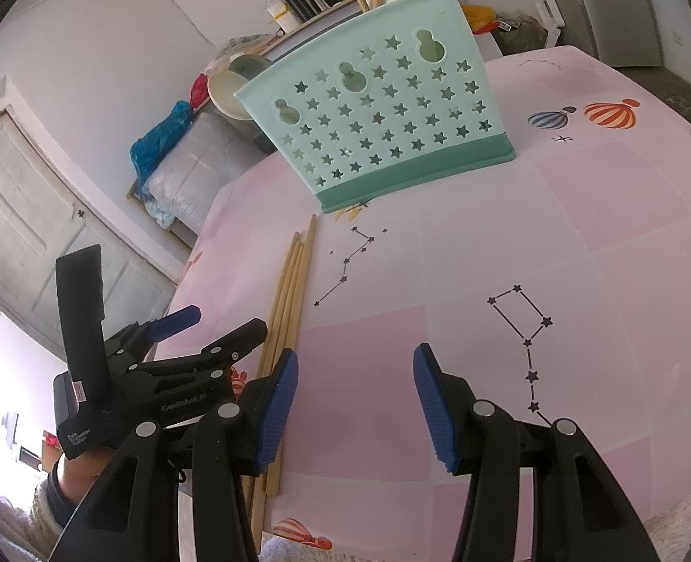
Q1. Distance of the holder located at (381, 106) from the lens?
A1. 18.6 centimetres

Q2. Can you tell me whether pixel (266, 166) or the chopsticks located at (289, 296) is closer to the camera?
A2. The chopsticks located at (289, 296)

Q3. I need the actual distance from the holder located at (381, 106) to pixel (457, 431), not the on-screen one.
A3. 20.6 centimetres

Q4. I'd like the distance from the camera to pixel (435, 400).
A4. 8.6 centimetres

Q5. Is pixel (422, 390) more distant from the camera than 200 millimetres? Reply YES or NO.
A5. NO

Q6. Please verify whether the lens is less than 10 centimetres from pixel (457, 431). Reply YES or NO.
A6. YES

